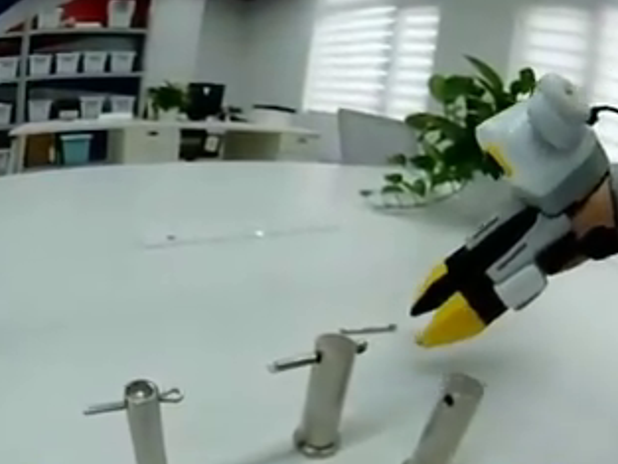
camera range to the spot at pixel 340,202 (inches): 32.2
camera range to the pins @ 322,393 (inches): 7.4
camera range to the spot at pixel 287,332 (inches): 12.4
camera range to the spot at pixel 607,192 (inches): 8.8
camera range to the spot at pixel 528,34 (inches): 90.5
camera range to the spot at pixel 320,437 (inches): 7.7
